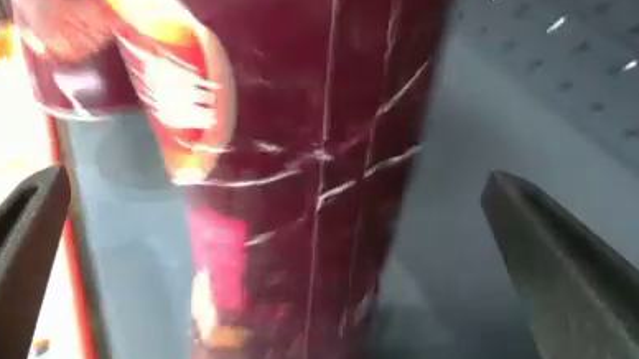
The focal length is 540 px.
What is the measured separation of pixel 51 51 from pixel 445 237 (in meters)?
0.212

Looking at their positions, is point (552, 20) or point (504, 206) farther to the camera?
point (552, 20)

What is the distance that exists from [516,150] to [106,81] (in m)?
0.246

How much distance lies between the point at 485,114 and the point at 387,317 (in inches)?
6.94

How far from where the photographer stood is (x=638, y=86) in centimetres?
31.6

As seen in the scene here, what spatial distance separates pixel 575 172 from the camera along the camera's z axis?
336 millimetres

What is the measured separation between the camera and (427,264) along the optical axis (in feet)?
0.921

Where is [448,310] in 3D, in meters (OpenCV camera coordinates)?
(0.060, 0.062, 0.262)

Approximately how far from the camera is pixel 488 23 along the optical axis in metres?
0.405

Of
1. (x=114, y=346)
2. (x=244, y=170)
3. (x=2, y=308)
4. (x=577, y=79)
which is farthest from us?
(x=577, y=79)

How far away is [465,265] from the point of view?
11.09 inches

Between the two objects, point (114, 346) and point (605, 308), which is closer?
point (605, 308)

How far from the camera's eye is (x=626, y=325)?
0.283 ft

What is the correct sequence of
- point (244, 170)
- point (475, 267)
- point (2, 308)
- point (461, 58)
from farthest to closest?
point (461, 58) > point (475, 267) > point (244, 170) > point (2, 308)

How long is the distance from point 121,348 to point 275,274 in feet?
0.456

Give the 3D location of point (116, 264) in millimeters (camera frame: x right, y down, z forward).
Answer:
(-101, 42, 256)

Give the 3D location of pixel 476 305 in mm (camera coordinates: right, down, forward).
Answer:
(73, 60, 265)

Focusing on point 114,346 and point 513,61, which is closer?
point 114,346

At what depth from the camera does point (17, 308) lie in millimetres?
87

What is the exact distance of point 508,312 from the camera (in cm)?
26.4

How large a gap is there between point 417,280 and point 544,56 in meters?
0.184

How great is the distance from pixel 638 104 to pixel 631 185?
45 millimetres

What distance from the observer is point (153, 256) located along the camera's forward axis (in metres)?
0.263
